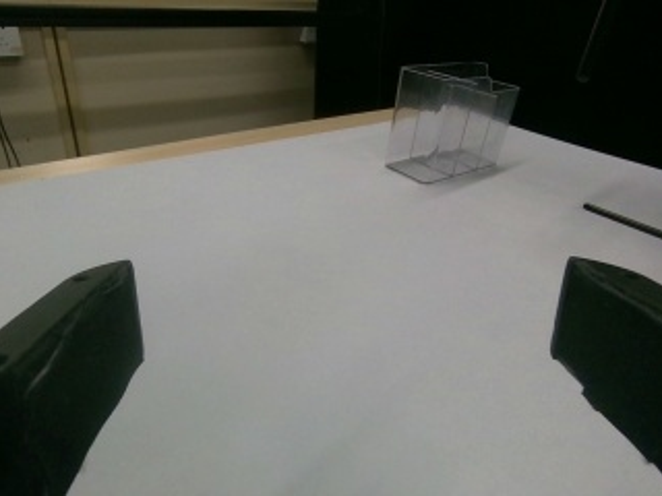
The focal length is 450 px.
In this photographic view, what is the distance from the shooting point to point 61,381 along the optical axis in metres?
0.063

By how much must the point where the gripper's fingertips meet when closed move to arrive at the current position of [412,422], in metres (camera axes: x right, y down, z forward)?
(0.035, 0.072, 0.094)

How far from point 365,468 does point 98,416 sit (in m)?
0.139

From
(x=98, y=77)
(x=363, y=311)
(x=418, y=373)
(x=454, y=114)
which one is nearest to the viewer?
(x=418, y=373)

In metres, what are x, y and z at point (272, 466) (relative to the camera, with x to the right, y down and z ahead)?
(-0.024, 0.089, 0.181)

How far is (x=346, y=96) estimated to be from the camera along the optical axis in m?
1.380

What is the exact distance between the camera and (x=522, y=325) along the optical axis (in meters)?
0.278

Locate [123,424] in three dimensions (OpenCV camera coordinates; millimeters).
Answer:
(-90, 76, 187)

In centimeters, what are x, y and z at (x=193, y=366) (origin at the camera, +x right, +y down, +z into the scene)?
(-6.9, 5.9, 21.9)

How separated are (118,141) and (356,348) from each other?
57.81 inches

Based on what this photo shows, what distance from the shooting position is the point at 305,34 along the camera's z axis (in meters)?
1.765

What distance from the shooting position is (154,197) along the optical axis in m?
0.367

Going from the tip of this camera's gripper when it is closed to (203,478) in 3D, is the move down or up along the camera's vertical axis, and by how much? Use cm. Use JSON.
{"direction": "down", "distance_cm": 8.3}

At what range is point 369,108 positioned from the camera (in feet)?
4.319

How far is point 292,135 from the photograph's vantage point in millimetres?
601

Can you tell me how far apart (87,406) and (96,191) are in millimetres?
343

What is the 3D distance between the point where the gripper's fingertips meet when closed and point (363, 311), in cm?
16.2

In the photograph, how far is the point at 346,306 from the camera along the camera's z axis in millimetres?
274

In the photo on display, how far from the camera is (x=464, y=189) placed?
1.480 feet

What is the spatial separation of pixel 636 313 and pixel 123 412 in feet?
0.634

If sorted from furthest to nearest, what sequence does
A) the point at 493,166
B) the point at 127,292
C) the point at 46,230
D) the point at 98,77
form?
the point at 98,77 > the point at 493,166 > the point at 46,230 > the point at 127,292

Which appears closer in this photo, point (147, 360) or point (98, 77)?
point (147, 360)

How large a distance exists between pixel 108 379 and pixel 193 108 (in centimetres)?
166.0

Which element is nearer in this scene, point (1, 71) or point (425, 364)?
point (425, 364)

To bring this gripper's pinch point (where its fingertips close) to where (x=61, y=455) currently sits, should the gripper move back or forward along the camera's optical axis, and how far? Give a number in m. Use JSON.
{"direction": "back", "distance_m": 0.051}

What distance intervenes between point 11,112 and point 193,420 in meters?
1.376

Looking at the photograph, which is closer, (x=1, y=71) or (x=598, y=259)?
(x=598, y=259)
